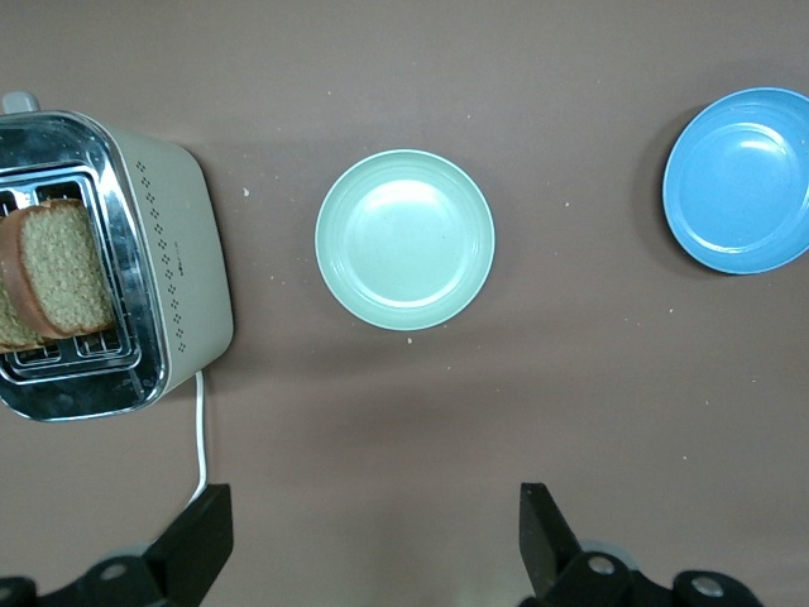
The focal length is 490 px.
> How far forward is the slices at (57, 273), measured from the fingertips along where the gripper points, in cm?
Close to 21.3 cm.
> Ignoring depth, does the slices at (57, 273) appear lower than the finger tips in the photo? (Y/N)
N.
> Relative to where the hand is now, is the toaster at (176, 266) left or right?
Left, that's it.
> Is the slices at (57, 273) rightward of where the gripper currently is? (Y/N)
N
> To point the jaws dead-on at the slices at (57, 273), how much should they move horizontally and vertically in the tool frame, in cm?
You'd move 25.9 cm left and 7.1 cm up.
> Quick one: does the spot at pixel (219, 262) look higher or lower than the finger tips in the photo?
In the photo, the spot at pixel (219, 262) appears higher than the finger tips.
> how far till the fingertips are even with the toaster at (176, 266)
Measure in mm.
Looks like 284 mm.
